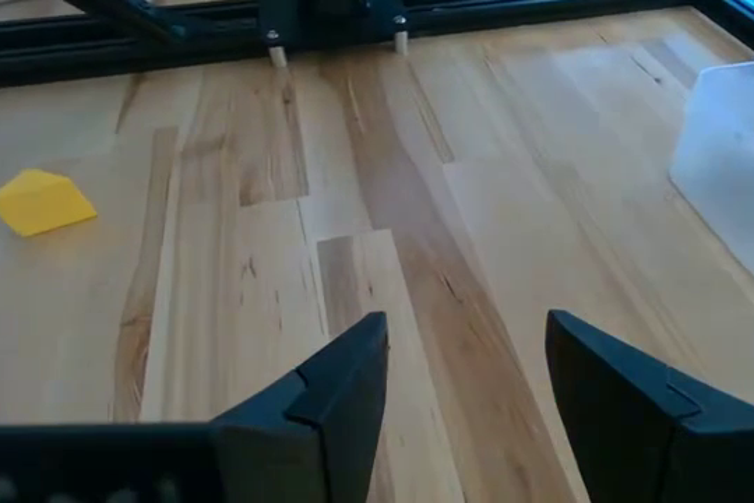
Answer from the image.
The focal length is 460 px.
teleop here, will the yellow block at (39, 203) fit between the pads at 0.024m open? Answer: nope
